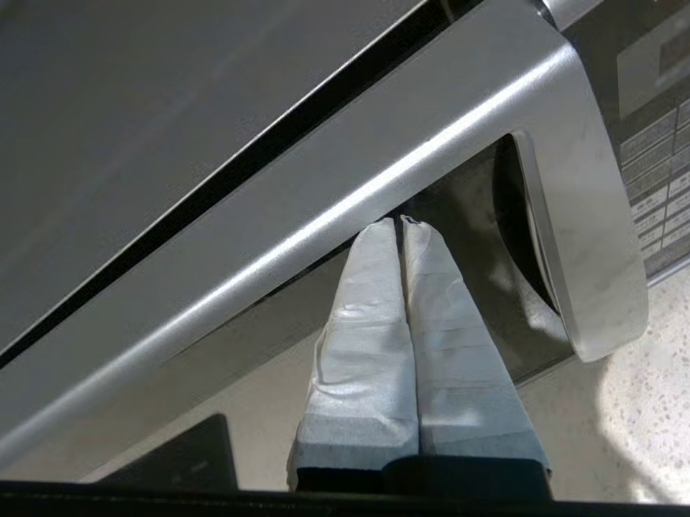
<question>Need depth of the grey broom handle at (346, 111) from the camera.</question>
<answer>I don't see a grey broom handle.</answer>
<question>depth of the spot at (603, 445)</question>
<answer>about 295 millimeters</answer>
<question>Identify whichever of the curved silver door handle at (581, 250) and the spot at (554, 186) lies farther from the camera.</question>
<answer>the curved silver door handle at (581, 250)</answer>
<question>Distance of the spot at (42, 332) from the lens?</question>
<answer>about 148 millimeters</answer>
